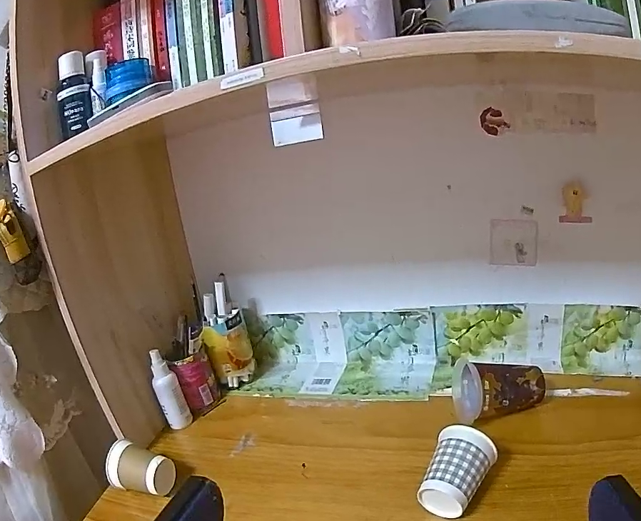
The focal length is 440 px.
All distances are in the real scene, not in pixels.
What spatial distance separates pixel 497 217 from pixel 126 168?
1.847 ft

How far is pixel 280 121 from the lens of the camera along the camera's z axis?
655 millimetres

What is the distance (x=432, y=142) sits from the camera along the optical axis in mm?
594

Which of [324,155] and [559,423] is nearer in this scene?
[559,423]

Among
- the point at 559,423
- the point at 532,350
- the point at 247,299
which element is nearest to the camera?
the point at 559,423

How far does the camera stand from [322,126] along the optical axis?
63.8 centimetres

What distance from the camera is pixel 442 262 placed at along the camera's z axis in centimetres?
64.2

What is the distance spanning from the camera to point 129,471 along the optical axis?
48.6cm

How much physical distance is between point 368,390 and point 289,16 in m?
0.53

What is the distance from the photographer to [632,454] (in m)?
0.39

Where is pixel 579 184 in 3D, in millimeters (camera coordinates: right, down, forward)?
(354, -124, 537)

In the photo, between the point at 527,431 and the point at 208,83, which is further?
the point at 527,431

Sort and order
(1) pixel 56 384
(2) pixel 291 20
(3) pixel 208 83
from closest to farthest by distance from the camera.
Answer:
(2) pixel 291 20
(3) pixel 208 83
(1) pixel 56 384

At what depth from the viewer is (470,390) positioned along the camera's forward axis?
0.52 meters

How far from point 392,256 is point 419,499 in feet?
1.21

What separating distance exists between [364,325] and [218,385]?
0.902 feet

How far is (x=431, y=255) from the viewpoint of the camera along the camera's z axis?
644mm

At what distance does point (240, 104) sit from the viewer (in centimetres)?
48.4

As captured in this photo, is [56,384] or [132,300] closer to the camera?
[56,384]

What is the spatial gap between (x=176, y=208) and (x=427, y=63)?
0.53 meters

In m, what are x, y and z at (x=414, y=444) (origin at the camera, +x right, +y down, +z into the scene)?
(0.117, 0.233, 0.514)

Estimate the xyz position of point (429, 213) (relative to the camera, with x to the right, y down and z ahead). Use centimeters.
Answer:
(15.6, -7.1, 62.7)

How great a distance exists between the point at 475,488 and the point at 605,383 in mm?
314
